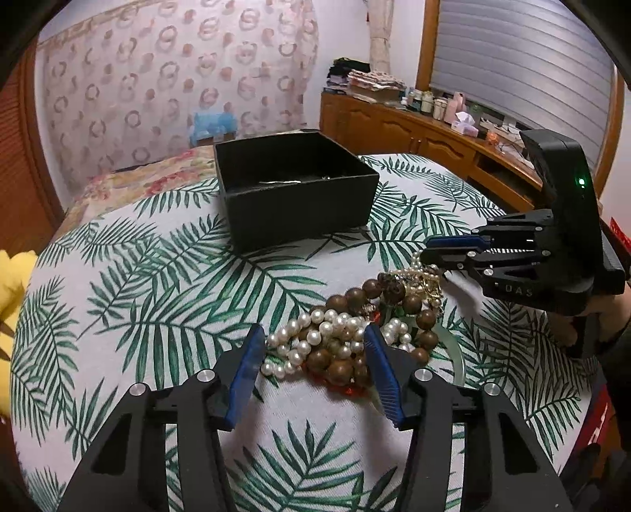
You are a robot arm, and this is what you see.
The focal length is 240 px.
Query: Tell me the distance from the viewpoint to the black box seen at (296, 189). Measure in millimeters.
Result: About 167 mm.
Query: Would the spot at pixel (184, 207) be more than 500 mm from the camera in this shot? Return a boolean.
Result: False
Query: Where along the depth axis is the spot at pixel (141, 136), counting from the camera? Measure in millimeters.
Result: About 1302 mm.
